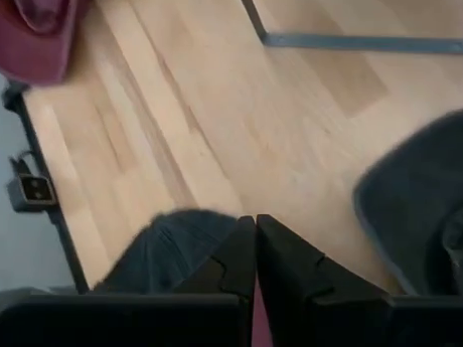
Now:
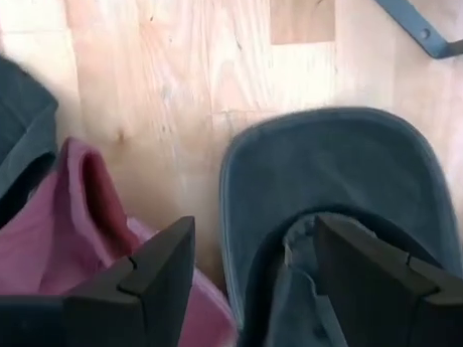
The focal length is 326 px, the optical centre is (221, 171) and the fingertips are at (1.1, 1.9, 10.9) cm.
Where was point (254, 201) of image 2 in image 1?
[397, 227]
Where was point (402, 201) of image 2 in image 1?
out of view
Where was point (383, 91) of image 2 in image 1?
[453, 97]
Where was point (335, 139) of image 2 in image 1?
[434, 149]
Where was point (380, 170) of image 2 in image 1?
out of view
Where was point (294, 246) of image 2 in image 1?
[458, 249]
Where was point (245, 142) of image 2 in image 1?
[364, 186]
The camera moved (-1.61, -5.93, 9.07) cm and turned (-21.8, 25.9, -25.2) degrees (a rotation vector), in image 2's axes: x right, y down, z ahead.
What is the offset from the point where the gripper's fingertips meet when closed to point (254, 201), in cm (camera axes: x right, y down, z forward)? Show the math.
Match in image 1: (397, 227)
Lens distortion: small
With the camera's turn undone = (397, 227) rotated by (21.8, -25.9, 25.2) degrees = (227, 135)
Disparity in y = 135 - 201 = -66 px
Pixels from centre = 135 - 171 = -36 px
Depth = (focal length * move down - pixels from centre * move ahead) / disparity = (326 * (-5.93) - (-36) * 9.07) / (-66) = (-1933.18 - (-326.52)) / (-66) = -1606.66 / (-66) = 24.3 cm
Right of the camera = (x - centre x) * depth / focal length = (254 - 221) * 24.3 / 326 = 2.5 cm
Down from the camera = (y - centre y) * depth / focal length = (201 - 171) * 24.3 / 326 = 2.2 cm
Offset = (right, down, depth) - fingertips = (2.5, 2.2, 24.3) - (1.1, 1.9, 10.9) = (1.4, 0.3, 13.4) cm
If I closed now, would that point be between the fingertips? no
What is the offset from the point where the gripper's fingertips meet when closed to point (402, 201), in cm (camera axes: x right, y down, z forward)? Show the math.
Match in image 1: out of view, so can't triangulate
Depth by eye ≈ 24.7 cm
Right of the camera = (x - centre x) * depth / focal length = (402 - 221) * 24.7 / 326 = 13.7 cm
Down from the camera = (y - centre y) * depth / focal length = (201 - 171) * 24.7 / 326 = 2.3 cm
Offset = (right, down, depth) - fingertips = (13.7, 2.3, 24.7) - (1.1, 1.9, 10.9) = (12.6, 0.4, 13.8) cm
If I closed now, would that point be between the fingertips? no
